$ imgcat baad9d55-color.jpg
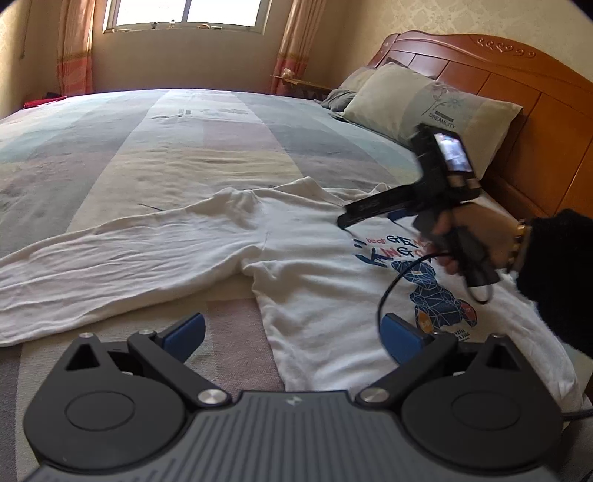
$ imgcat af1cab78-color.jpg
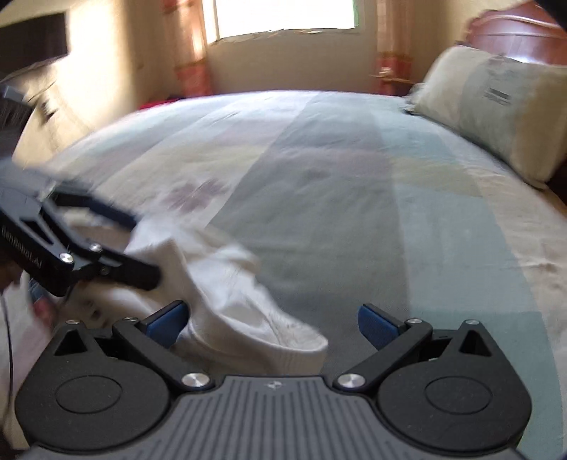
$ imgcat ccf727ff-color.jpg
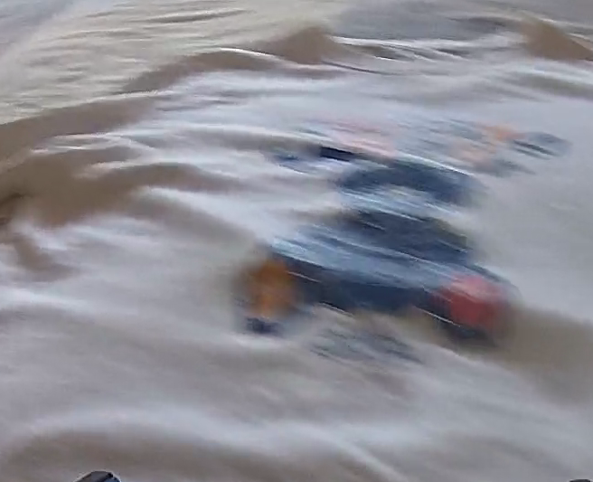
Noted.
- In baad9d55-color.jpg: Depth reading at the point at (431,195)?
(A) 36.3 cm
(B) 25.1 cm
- (B)
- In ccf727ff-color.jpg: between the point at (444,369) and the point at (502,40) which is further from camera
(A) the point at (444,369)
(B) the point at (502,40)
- (B)
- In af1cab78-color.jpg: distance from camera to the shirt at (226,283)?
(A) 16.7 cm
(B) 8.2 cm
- (A)
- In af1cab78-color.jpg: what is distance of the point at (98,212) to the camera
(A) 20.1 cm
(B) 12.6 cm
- (A)
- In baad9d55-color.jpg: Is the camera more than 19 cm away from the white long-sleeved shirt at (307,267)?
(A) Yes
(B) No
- (A)
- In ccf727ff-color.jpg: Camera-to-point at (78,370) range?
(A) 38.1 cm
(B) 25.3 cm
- (B)
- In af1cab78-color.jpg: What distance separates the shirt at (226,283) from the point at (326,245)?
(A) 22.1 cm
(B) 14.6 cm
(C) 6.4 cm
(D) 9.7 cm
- (B)
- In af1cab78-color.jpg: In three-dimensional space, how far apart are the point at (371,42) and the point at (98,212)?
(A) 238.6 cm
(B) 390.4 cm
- (A)
